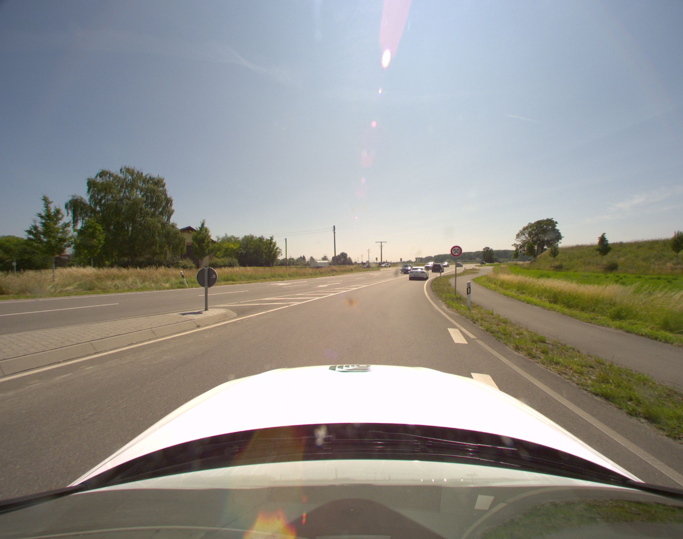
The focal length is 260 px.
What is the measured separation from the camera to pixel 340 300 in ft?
36.4

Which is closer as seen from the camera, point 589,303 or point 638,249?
point 589,303

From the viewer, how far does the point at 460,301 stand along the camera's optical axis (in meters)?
12.0

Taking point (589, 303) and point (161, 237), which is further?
point (161, 237)

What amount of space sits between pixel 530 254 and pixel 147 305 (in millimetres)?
79174

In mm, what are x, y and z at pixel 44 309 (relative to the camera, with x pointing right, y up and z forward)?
(-9815, -1351, 8320)

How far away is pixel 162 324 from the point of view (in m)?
5.88

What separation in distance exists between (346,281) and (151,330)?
1924 centimetres

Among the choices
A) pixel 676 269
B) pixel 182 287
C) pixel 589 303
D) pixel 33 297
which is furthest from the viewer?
pixel 676 269

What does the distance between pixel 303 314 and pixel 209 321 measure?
2636 mm

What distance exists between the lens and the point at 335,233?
58.2 meters

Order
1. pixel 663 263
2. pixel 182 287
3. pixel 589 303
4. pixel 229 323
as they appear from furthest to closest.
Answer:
1. pixel 663 263
2. pixel 182 287
3. pixel 589 303
4. pixel 229 323

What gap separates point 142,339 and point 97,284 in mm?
15625

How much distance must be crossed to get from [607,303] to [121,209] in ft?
161

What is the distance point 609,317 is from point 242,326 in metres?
12.4

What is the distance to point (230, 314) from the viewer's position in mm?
7499

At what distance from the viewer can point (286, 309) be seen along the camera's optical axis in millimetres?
8938

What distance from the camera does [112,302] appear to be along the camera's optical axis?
33.2 ft

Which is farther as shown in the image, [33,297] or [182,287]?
[182,287]

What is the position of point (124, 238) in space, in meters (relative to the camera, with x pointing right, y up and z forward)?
(-30.41, 3.97, 34.98)

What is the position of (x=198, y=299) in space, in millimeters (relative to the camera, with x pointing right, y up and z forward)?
(-6379, -1347, 11014)

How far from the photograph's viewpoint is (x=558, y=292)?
12638 mm

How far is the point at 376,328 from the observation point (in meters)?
6.44
